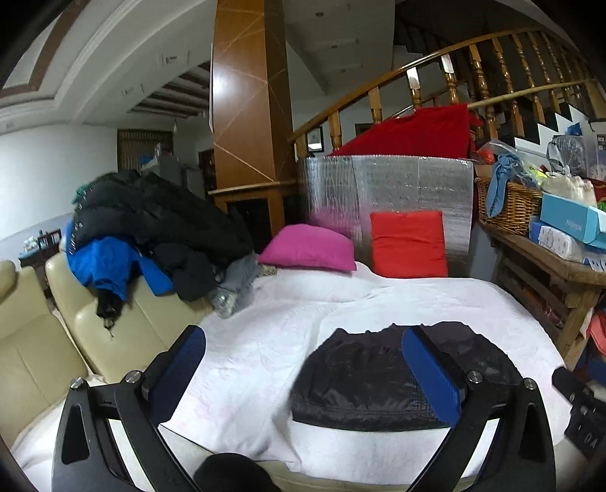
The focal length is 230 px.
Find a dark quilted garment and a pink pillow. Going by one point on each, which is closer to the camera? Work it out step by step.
Dark quilted garment: pixel (364, 382), depth ≈ 39.9 cm
Pink pillow: pixel (309, 248), depth ≈ 92.9 cm
Comparison: 39.9 < 92.9
Answer: dark quilted garment
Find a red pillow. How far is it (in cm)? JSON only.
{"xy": [409, 246], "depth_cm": 106.9}
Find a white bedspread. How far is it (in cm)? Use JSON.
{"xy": [264, 333], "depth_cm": 69.9}
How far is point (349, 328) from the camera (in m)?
0.677
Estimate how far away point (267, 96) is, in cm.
97.3
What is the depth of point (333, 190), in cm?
124.9
